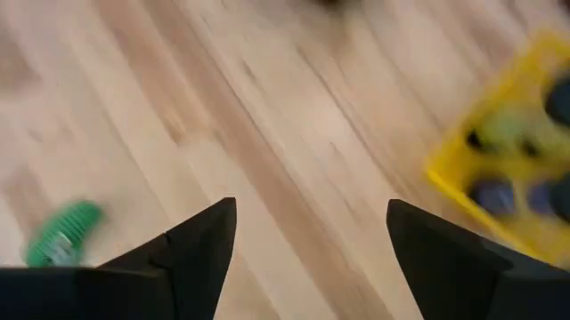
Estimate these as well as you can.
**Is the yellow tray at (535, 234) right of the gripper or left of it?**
right

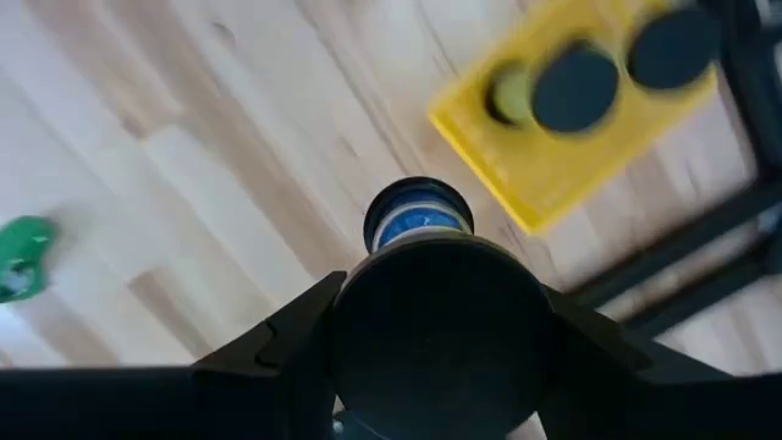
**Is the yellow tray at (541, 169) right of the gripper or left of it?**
right

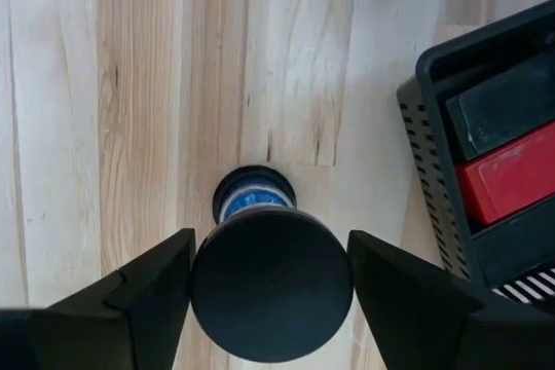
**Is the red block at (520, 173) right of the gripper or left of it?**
right

